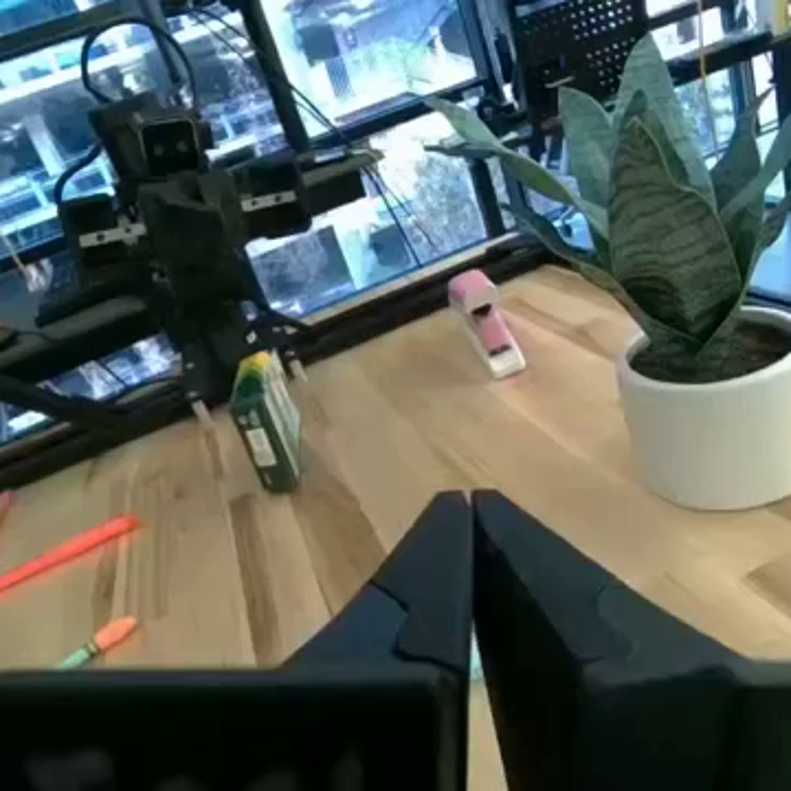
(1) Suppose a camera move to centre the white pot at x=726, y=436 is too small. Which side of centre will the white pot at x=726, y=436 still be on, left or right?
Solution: right
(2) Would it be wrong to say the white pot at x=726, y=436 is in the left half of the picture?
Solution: yes
